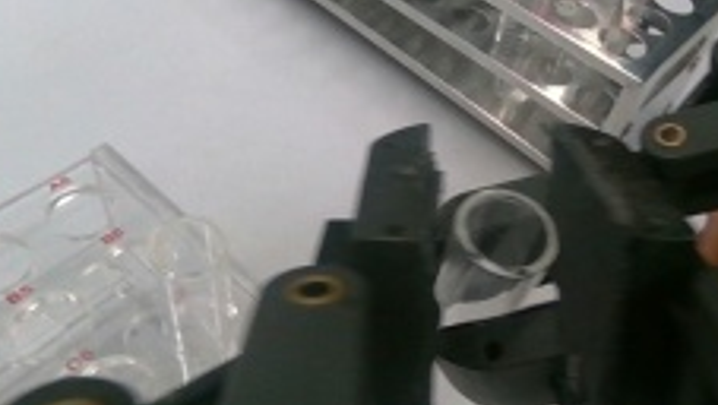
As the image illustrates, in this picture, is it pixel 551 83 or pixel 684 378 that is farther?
pixel 551 83

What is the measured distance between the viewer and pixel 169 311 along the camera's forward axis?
173 millimetres

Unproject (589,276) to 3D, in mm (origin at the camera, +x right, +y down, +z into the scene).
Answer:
(28, 9, 82)

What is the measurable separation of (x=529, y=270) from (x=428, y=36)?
238mm

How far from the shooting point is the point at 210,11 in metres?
0.36

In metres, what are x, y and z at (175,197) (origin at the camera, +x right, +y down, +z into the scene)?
(-0.072, -0.002, 0.283)

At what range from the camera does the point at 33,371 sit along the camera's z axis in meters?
0.16

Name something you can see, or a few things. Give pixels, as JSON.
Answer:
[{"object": "clear open-mouthed tube", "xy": [504, 254]}]

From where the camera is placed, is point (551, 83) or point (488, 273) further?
point (551, 83)

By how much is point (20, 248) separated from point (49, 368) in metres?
0.04

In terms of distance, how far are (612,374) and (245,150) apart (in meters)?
0.24

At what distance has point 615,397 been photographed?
0.08 m

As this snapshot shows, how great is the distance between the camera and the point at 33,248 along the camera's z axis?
0.593 feet

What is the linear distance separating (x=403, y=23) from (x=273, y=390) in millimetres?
294

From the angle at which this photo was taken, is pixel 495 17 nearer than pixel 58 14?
Yes

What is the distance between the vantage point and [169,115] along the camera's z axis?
12.24 inches

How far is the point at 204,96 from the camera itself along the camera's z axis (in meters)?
0.32

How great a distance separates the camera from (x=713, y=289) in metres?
0.07
